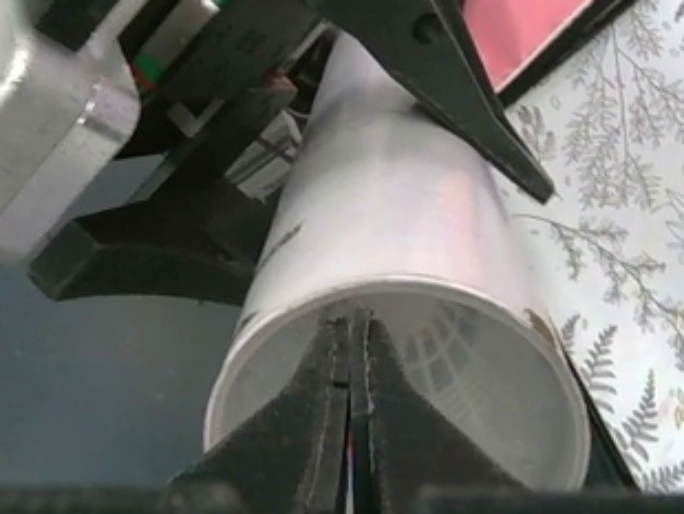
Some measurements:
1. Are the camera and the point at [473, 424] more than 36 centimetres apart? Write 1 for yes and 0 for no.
0
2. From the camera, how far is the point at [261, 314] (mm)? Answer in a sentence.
From the lens, the point at [261, 314] is about 151 millimetres away.
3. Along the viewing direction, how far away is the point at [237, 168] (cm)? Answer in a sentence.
In camera coordinates, the point at [237, 168] has a depth of 28.5 centimetres.
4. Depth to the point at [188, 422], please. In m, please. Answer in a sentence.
Looking through the camera, the point at [188, 422] is about 0.570 metres away.
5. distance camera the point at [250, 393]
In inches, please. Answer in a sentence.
Relative to the camera, the point at [250, 393] sits at a depth of 6.2 inches.
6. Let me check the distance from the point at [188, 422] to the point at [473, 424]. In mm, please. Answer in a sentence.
The 3D distance between the point at [188, 422] and the point at [473, 424] comes to 410 millimetres.
